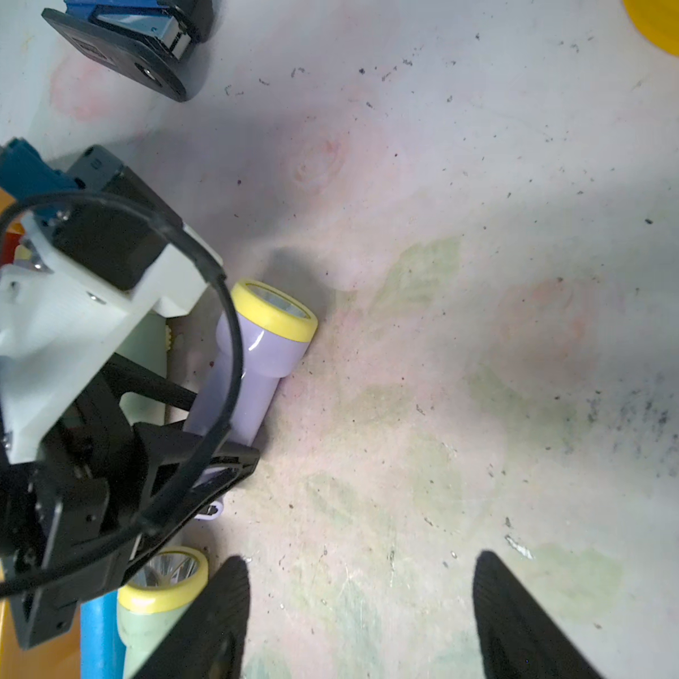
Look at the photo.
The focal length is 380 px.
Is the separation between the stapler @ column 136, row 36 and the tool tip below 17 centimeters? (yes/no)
no
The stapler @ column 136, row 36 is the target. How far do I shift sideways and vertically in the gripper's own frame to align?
14.9 centimeters to the left, then 15.1 centimeters up
